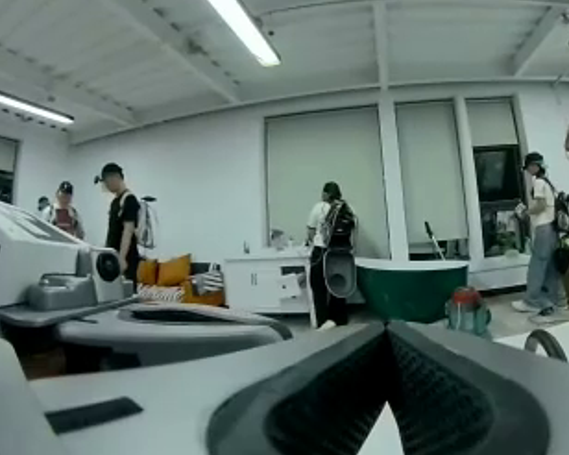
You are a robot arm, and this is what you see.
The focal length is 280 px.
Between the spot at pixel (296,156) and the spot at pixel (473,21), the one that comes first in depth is the spot at pixel (473,21).
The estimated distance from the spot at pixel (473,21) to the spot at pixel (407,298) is 2.92 metres.
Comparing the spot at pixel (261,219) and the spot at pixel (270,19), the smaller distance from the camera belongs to the spot at pixel (270,19).
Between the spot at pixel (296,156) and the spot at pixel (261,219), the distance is 0.96 metres.
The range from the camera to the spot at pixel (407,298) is 2.55 metres.
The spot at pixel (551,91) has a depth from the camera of 2.29 metres.
